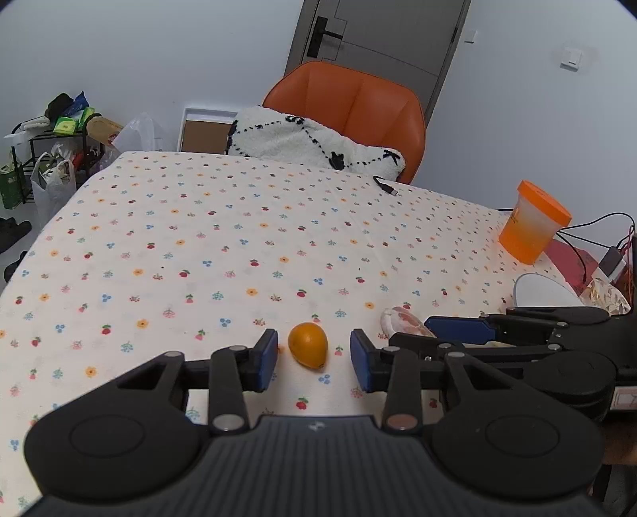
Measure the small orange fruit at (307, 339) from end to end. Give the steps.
True span ≈ 2.7 cm
Edge pixels: (307, 322), (307, 367)
Span in pixels = 367 - 322 = 45 px
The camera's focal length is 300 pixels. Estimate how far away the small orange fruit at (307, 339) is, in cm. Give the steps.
Distance from the camera = focal length * true span / span in pixels = 300 * 2.7 / 45 = 18.0 cm
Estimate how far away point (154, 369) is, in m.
0.084
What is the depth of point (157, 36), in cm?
99.9
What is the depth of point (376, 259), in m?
0.280
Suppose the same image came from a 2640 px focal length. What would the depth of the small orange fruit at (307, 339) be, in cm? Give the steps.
Distance from the camera = focal length * true span / span in pixels = 2640 * 2.7 / 45 = 158.4 cm
